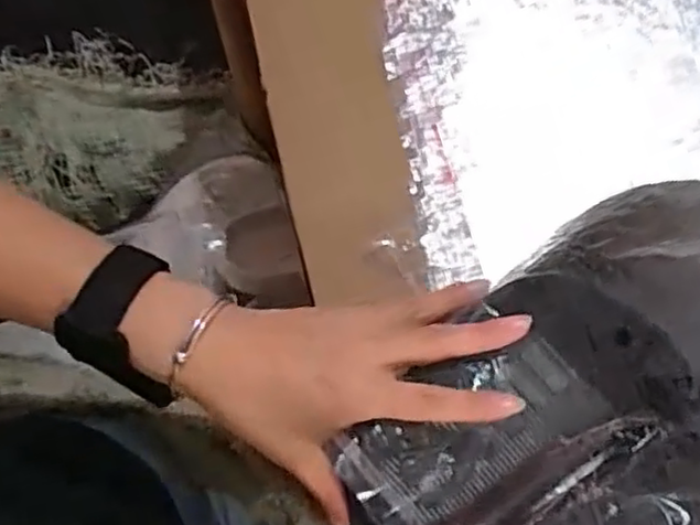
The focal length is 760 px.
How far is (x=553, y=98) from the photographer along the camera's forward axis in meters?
0.46

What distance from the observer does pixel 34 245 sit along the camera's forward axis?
0.37 m

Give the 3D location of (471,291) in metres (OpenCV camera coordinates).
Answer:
(0.065, 0.016, 0.400)

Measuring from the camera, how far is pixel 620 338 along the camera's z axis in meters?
0.35

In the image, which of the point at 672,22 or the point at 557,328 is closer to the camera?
the point at 557,328

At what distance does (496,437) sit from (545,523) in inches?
2.69

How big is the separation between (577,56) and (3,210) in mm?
338

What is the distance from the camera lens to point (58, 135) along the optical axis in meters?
0.73

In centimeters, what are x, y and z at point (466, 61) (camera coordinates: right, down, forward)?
(7.2, -12.3, 46.8)

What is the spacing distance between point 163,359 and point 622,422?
0.700 feet

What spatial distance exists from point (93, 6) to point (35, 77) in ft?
0.44

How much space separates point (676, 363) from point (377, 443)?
14.3 cm

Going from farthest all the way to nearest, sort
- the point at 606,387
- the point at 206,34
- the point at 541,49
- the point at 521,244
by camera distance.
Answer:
the point at 206,34
the point at 541,49
the point at 521,244
the point at 606,387

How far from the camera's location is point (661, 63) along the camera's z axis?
0.47 meters

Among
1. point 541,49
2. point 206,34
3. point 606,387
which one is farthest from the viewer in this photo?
point 206,34

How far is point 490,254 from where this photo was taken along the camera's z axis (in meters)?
0.42

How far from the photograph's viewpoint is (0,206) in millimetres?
368

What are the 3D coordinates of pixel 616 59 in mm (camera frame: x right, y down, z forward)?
(165, -125, 468)

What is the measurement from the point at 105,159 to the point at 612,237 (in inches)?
19.99

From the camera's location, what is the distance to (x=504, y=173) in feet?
1.46

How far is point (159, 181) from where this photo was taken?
2.406ft

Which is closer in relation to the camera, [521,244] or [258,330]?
[258,330]

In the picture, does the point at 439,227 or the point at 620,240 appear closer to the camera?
the point at 620,240
